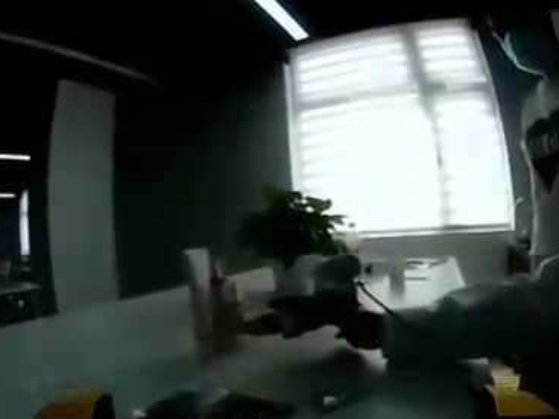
Of the spot at <277, 202> and the spot at <303, 58>, the more distant from the viewpoint is the spot at <303, 58>.
From the camera's viewpoint, the closer of the spot at <404, 254> and the spot at <278, 175> is the spot at <404, 254>.
Looking through the camera, the spot at <52, 359> is about forty-seven centimetres away.
The distance between the lens and the spot at <494, 178> is one hundred ninety-six centimetres.
From where the picture was taken, the spot at <293, 122> is about two hundred sixty-eight centimetres away.
